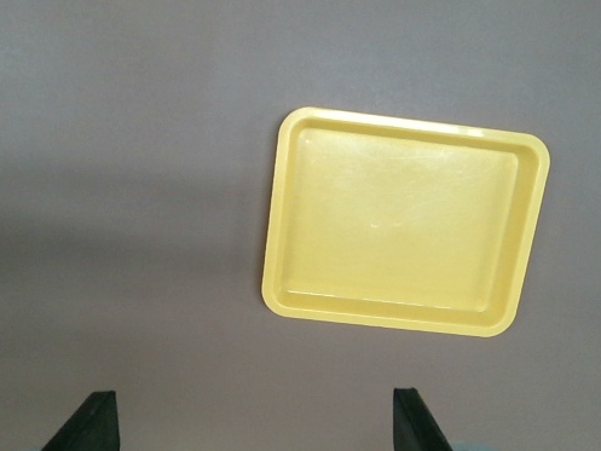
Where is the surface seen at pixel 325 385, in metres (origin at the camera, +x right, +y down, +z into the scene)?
(0.035, 0.223, 0.652)

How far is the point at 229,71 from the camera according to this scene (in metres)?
0.56

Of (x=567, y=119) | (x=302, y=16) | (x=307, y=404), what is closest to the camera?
(x=302, y=16)

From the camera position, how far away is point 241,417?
65.7 centimetres

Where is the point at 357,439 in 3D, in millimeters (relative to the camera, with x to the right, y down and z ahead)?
(81, 308, 671)

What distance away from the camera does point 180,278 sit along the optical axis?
2.014 feet

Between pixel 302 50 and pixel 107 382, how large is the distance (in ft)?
1.69

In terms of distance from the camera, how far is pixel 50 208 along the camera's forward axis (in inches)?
23.16

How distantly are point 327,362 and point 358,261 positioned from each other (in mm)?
149

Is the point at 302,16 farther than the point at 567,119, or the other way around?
the point at 567,119

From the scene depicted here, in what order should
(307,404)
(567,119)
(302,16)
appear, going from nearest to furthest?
1. (302,16)
2. (567,119)
3. (307,404)

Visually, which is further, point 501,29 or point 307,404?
point 307,404

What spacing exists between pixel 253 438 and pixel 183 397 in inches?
4.62

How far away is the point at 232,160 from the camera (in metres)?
0.59

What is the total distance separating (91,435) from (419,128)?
517 millimetres

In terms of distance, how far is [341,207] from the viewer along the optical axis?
23.75 inches

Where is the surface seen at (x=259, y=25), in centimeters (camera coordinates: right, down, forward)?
(-4.9, -23.8, 55.5)

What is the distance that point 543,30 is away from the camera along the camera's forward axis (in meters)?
0.57

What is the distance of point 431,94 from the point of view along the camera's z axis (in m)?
0.58

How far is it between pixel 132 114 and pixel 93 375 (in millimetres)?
360

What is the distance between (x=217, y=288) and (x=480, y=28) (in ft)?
1.51

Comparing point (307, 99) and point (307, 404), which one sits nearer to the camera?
point (307, 99)

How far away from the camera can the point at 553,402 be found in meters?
0.67
